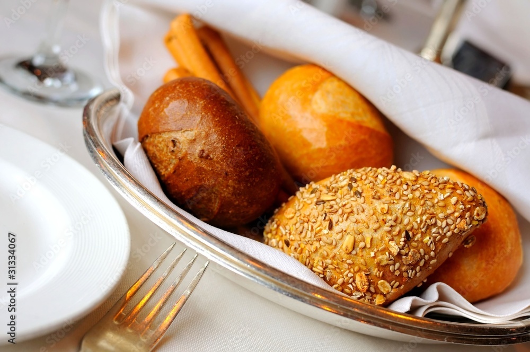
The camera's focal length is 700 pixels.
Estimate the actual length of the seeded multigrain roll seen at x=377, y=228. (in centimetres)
9.4 centimeters
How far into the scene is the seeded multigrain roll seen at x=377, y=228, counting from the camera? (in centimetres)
29.5 centimeters
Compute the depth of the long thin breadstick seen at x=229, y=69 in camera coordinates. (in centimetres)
40.2 centimeters
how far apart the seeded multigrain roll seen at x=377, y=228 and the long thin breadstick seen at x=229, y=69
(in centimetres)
15.1 centimeters
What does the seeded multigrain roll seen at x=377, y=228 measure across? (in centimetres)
5.9 centimeters
